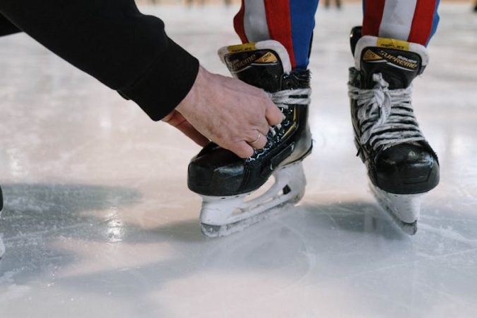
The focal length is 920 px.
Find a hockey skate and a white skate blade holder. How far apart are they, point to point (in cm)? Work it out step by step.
Hockey skate: pixel (391, 125), depth ≈ 108.9 cm
White skate blade holder: pixel (255, 207), depth ≈ 111.0 cm
Gap in the image plane ≈ 19.0 cm
Depth gap = 111.0 − 108.9 = 2.1 cm
Distance = √(gap in the image plane² + depth gap²) = √(19.0² + 2.1²) = 19.1 cm
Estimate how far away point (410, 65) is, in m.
1.100
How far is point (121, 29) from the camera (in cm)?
85.3
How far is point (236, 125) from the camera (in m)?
0.970
